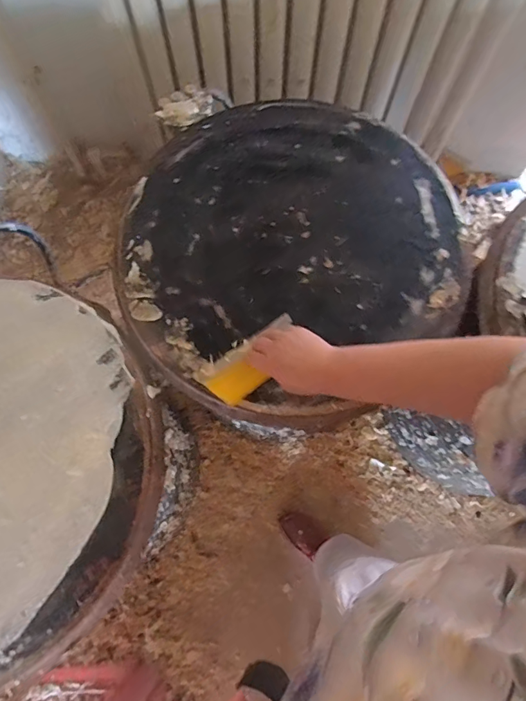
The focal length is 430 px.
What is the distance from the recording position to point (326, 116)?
2.538 feet

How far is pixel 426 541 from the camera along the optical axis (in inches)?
47.28

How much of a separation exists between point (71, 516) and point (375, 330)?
51.2cm

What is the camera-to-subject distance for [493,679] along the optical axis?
202mm

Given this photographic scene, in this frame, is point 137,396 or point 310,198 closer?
point 137,396

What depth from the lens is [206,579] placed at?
1.201m

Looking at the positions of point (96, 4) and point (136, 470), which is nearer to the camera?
point (136, 470)

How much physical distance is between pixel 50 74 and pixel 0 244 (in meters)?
0.571

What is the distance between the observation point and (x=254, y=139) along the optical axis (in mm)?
766

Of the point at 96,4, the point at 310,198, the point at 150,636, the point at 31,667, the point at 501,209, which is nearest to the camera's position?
the point at 31,667

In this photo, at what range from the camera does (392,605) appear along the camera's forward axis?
0.977 feet

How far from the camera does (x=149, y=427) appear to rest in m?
0.631

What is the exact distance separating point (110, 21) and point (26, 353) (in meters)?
0.858

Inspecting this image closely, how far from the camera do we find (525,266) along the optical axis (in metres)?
0.662

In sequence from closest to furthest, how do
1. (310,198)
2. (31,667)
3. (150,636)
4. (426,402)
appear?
(426,402) < (31,667) < (310,198) < (150,636)

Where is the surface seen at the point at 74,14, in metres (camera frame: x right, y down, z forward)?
(-0.449, -0.801, 1.014)

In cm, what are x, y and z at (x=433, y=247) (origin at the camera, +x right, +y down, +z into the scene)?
(28.2, -17.0, 70.5)

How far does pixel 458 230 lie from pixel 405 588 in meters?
0.594

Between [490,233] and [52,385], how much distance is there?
72.7cm

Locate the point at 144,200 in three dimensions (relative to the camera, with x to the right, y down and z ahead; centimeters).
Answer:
(-20.3, -25.8, 72.9)

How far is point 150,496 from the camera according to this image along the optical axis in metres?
0.611

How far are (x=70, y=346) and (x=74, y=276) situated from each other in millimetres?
904

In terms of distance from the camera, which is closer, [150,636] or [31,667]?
[31,667]
